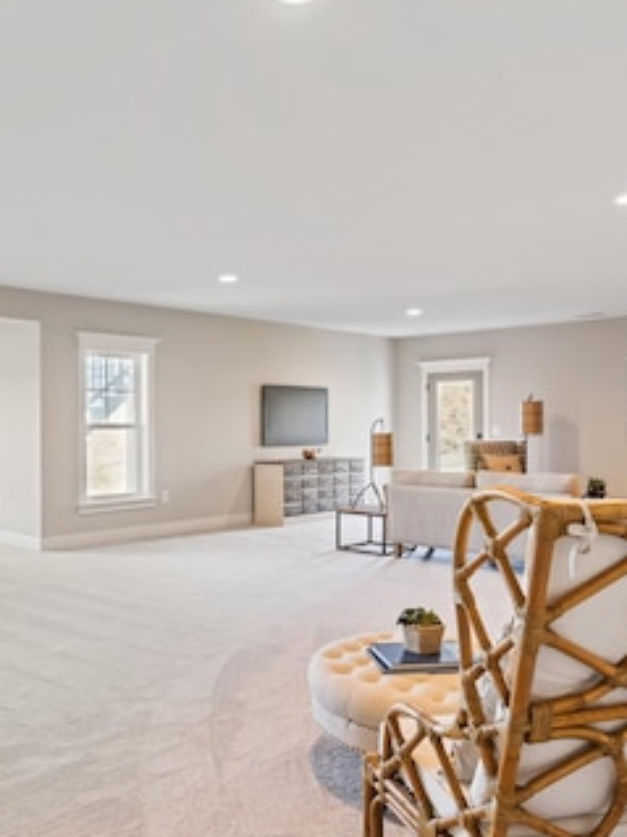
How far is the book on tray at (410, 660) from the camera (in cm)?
294.7
